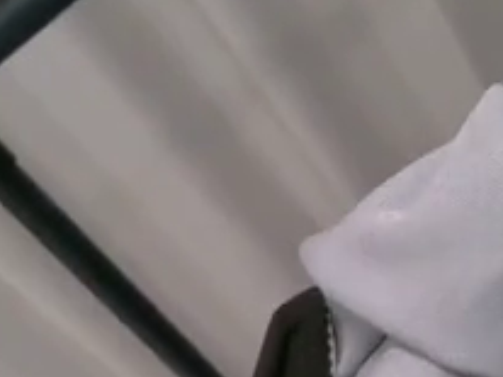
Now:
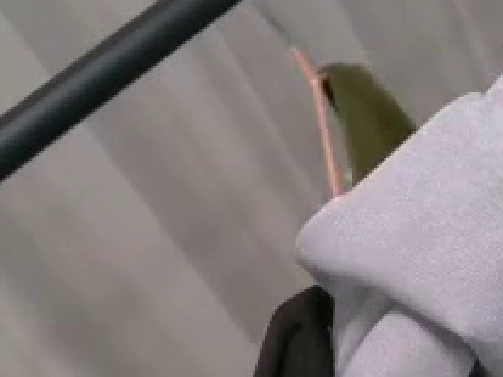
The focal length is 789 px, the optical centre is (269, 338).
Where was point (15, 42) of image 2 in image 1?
out of view
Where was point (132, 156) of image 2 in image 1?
out of view
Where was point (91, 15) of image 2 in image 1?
out of view
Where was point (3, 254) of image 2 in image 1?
out of view
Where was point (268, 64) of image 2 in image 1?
out of view
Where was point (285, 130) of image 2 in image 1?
out of view
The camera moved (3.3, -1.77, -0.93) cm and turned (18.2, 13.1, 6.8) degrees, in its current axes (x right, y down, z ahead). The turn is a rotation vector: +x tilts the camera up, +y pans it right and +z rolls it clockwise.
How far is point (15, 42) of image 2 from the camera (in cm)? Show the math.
In image 1: out of view, so can't triangulate
Depth by eye ~ 91.1 cm
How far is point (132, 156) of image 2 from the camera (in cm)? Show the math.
In image 1: out of view, so can't triangulate
Depth by eye ~ 103.5 cm
